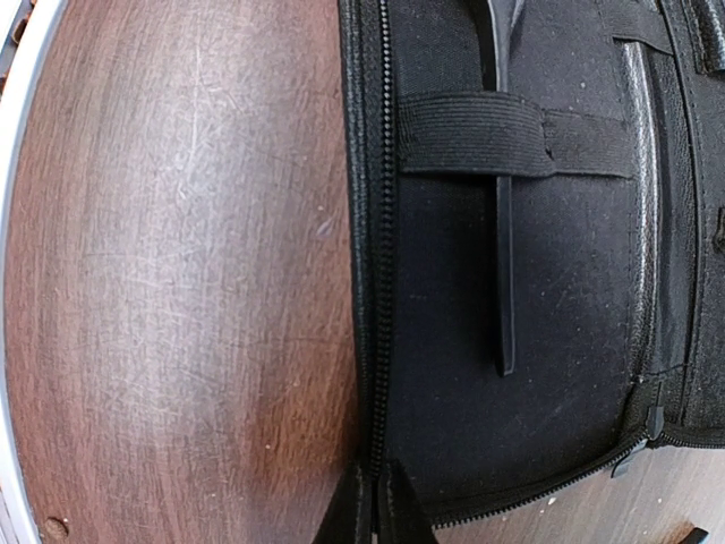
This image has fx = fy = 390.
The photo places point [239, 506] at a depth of 9 centimetres.
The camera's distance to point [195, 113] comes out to 8 centimetres.
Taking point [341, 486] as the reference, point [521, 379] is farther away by 2 centimetres.
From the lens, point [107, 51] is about 7 centimetres away.
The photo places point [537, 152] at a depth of 9 centimetres.
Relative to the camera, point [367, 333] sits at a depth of 9 centimetres.
